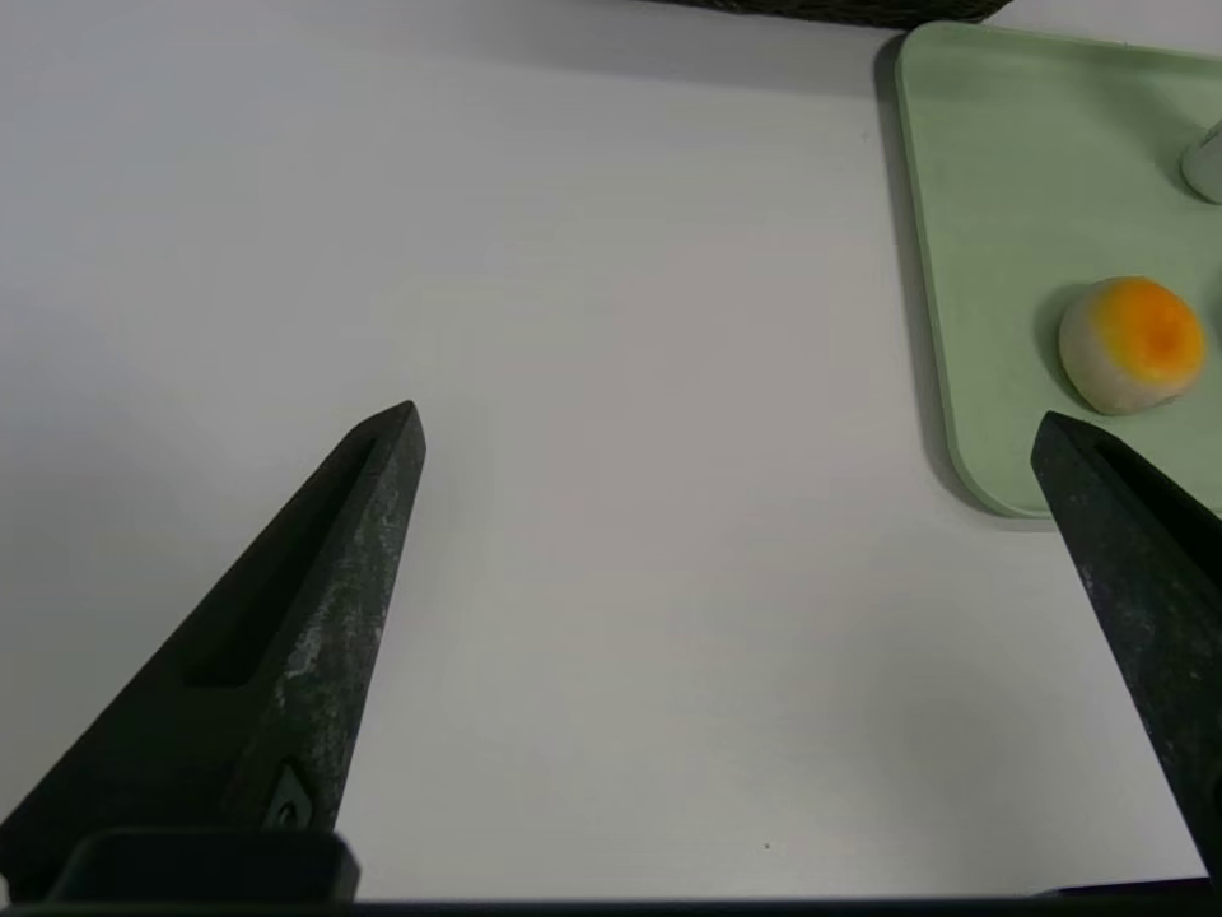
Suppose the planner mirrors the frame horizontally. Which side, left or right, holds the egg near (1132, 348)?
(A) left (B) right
A

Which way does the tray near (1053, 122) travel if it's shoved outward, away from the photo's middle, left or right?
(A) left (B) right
B

